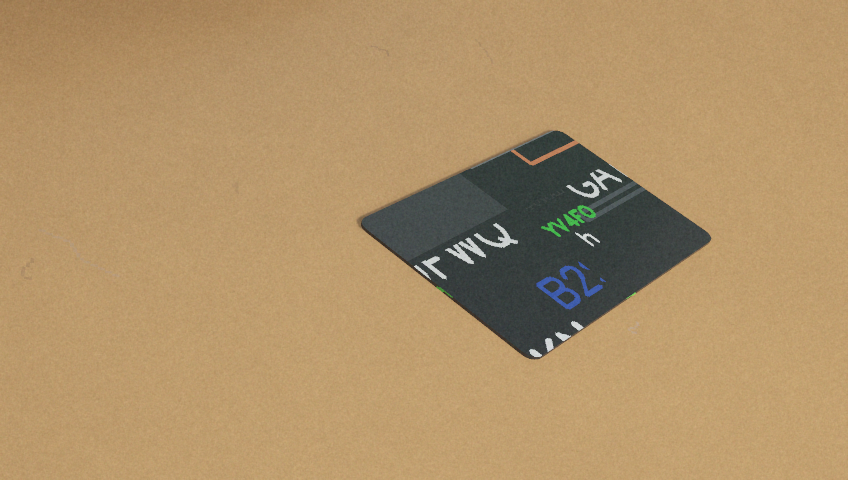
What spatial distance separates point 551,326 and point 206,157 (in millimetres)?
89

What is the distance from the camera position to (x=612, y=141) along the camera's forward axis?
14.79 inches

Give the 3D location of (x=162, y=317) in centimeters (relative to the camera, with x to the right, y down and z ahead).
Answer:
(-5.2, 1.5, 26.5)

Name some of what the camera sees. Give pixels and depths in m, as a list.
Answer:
- card [538, 240]: 0.324 m

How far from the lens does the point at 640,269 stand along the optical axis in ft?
1.075

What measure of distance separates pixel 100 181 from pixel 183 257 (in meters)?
0.029

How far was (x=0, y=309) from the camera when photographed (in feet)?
0.831

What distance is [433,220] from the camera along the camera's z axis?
31.8 centimetres

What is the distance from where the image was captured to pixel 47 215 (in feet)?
0.914

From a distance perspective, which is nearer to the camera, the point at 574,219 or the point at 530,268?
the point at 530,268

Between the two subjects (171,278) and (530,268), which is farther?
(530,268)

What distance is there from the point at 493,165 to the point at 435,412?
96 millimetres

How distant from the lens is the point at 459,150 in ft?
1.140

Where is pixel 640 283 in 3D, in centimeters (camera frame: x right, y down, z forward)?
(5.3, 1.1, 32.3)

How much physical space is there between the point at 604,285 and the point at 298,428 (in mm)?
97

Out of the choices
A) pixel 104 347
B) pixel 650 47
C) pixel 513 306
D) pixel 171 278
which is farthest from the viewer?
pixel 650 47

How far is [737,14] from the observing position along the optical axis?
1.559 feet

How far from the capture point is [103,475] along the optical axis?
23.0 centimetres
